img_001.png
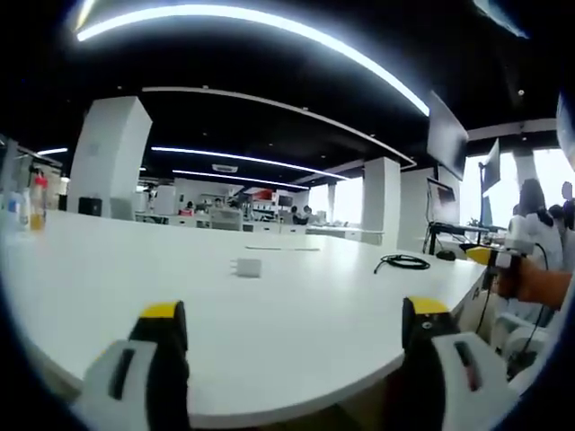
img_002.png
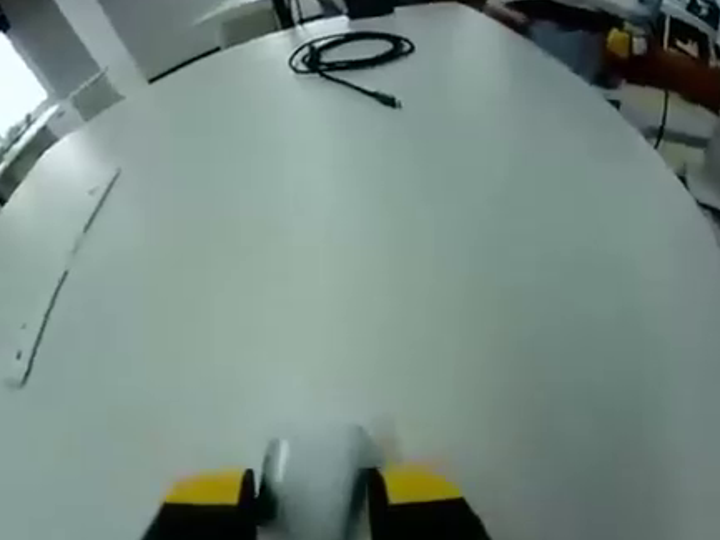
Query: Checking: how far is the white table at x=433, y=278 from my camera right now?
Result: About 0.18 meters
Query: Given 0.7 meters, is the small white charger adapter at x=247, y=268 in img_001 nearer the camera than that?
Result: Yep
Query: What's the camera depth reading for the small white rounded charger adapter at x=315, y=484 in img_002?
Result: About 0.09 meters
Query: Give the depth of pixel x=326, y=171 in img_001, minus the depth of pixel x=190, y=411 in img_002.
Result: 5.69 meters
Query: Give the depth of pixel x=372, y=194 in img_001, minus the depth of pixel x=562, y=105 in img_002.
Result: 4.27 meters
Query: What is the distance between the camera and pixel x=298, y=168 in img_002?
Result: About 0.26 meters
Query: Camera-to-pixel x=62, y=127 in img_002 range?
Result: About 1.93 meters
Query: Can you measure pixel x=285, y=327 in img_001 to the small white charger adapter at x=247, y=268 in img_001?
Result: About 0.18 meters
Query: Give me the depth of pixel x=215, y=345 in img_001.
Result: About 0.13 meters
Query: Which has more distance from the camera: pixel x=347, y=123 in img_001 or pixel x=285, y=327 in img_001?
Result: Pixel x=347, y=123 in img_001
